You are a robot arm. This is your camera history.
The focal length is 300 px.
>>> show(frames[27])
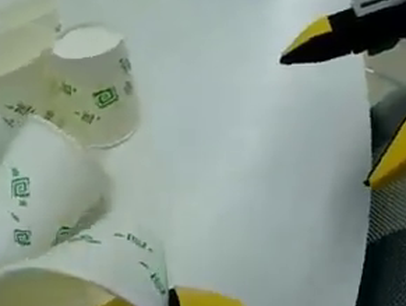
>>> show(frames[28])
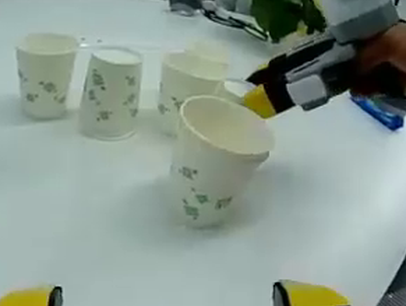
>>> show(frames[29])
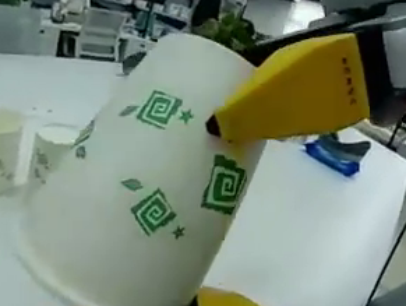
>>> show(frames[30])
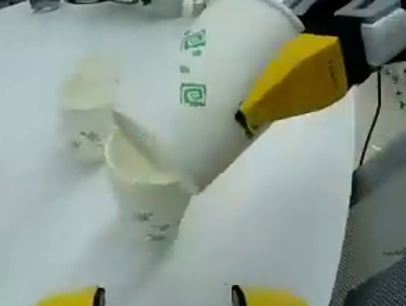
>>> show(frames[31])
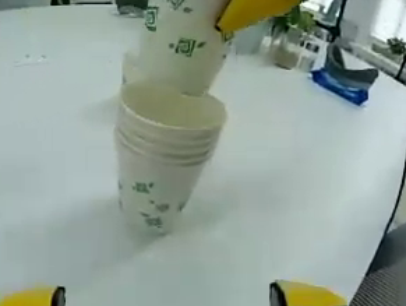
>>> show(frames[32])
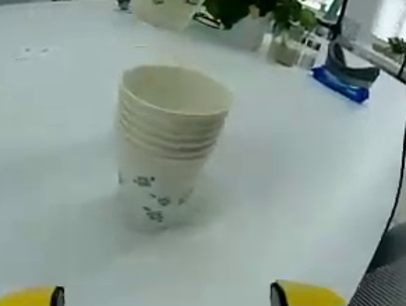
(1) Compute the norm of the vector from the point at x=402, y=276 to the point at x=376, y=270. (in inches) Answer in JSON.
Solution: {"value_in": 1.5}
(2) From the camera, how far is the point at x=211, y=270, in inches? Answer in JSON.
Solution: {"value_in": 8.6}
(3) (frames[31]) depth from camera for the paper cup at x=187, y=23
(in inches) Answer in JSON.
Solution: {"value_in": 5.9}
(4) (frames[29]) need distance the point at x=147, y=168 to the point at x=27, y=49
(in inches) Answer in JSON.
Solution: {"value_in": 45.8}
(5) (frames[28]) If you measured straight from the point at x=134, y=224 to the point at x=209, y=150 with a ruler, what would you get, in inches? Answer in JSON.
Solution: {"value_in": 3.6}
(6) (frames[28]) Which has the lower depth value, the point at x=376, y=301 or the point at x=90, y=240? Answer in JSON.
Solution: {"value": "point at x=90, y=240"}
